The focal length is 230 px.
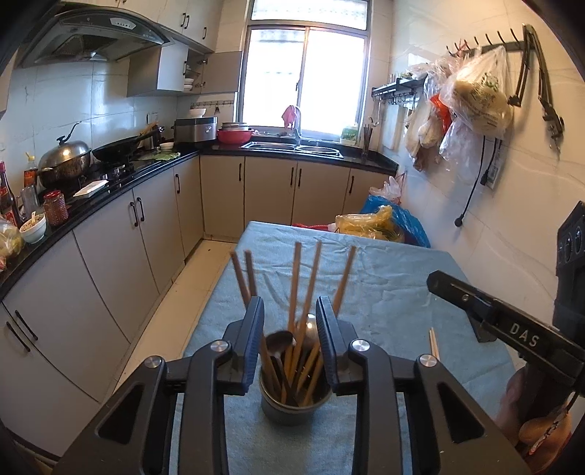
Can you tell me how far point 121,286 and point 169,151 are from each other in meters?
0.988

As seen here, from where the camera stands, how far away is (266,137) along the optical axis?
1.853m

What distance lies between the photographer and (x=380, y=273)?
0.538 m

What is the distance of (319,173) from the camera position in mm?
1488

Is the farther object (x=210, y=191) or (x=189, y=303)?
(x=210, y=191)

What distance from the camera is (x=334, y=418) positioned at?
240mm

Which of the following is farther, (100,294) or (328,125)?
(328,125)

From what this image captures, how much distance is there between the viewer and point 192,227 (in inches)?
62.20

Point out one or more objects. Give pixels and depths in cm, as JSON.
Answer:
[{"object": "blue-cloth table", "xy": [384, 292], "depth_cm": 47.7}, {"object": "dark round utensil holder", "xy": [291, 410], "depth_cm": 17.9}, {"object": "cluttered counter", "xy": [112, 186], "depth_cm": 72.9}]

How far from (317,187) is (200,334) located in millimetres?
1376

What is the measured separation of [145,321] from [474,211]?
1.670m

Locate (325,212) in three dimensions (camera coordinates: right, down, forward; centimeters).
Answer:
(26.1, -23.9, 164.0)

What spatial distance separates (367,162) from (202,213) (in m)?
1.349

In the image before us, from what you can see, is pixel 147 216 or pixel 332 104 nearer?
pixel 147 216

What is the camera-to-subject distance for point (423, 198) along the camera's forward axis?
1.047m

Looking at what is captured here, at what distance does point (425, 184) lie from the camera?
102.8 cm

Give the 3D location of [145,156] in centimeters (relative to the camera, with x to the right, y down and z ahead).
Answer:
(-96.4, -58.5, 118.4)

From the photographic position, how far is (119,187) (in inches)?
29.38
